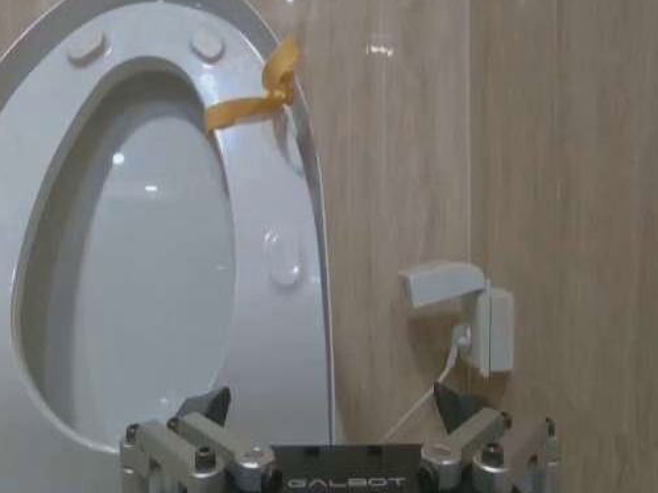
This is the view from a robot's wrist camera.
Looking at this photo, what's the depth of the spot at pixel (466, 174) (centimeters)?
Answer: Maybe 72.8 cm.
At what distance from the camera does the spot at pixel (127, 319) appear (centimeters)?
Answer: The camera is 44.4 cm from the spot at pixel (127, 319).
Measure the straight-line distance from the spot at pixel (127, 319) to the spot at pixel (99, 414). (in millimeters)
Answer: Close to 76 mm.
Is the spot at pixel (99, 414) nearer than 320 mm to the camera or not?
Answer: nope
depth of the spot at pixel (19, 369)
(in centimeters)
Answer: I'd say 36.7 cm.
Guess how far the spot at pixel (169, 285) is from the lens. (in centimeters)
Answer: Around 45.2 cm.
